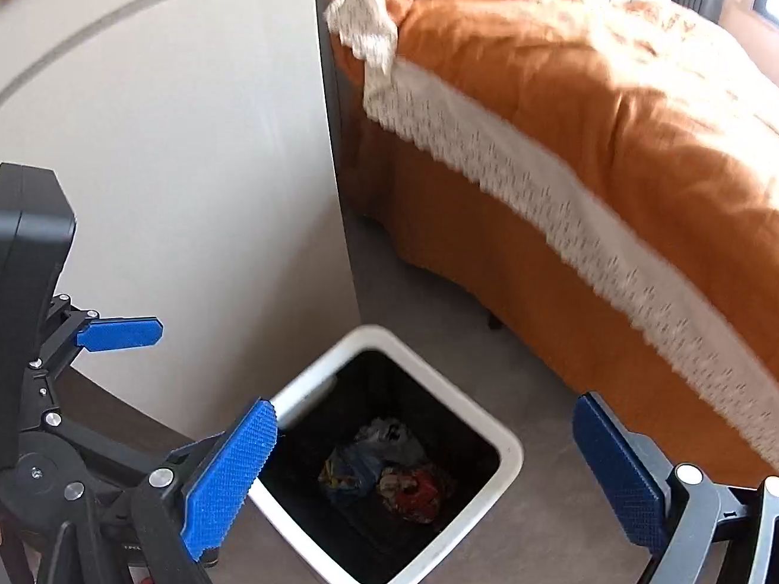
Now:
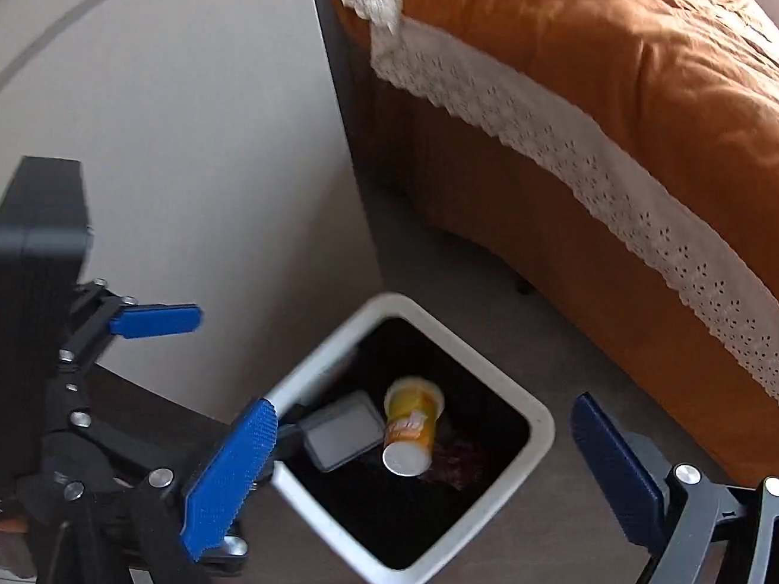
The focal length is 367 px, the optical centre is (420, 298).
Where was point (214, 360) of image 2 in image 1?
[194, 380]
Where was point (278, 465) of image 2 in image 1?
[257, 483]
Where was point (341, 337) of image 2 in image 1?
[321, 366]
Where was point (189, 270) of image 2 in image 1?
[179, 291]
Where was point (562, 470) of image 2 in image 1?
[529, 497]
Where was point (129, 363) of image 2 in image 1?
[107, 375]
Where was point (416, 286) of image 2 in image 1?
[392, 320]
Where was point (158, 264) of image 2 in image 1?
[150, 283]
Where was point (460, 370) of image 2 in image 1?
[433, 401]
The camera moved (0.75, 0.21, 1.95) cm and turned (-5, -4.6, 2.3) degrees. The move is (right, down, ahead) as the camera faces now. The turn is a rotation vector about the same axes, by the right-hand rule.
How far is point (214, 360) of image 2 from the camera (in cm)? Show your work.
Same point in image 1: (194, 380)
Lens distortion: too large to triangulate
Depth ≈ 38.3 cm
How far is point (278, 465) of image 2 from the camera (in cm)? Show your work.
Same point in image 1: (257, 483)
Lens distortion: too large to triangulate
Depth ≈ 27.8 cm
